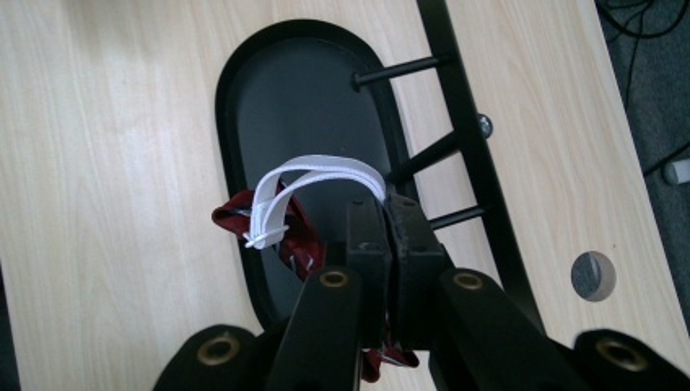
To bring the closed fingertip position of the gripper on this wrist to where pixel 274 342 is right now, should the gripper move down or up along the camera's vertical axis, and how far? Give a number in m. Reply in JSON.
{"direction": "down", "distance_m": 0.019}

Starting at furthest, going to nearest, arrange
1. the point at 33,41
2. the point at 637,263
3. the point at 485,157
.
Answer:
the point at 637,263, the point at 33,41, the point at 485,157

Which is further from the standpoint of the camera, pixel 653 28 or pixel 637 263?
pixel 653 28

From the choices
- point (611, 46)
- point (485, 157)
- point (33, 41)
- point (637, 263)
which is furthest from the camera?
point (611, 46)

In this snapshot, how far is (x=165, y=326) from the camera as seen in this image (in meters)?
0.300

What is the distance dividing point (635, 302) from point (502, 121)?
0.223 m

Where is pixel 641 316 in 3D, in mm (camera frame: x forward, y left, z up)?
(347, -295, -119)

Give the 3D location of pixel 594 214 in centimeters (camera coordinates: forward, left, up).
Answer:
(35.0, -25.1, -1.8)

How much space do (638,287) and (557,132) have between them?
174 mm

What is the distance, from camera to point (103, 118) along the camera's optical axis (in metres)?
0.310

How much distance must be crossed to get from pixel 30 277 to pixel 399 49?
0.383m

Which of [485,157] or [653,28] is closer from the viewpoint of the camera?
[485,157]

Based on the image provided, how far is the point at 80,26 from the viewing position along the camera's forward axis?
1.031ft

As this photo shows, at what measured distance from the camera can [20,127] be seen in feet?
0.989

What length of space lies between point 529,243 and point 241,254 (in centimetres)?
27.1

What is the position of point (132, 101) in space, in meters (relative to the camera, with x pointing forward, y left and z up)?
(0.313, 0.188, 0.085)

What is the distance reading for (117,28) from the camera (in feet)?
1.042

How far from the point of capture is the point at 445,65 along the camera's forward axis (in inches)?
5.91

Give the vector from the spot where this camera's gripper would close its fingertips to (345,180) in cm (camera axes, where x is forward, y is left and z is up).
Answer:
(21.1, 0.7, 2.3)

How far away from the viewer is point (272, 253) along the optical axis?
31.2cm

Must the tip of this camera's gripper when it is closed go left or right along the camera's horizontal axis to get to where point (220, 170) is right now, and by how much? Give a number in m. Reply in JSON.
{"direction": "left", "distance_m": 0.119}

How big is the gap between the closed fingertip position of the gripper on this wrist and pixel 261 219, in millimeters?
51

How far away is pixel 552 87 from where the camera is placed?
357 mm

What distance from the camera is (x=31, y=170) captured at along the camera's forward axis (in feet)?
0.982

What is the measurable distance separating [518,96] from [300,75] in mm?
217

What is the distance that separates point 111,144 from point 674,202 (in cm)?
147.8
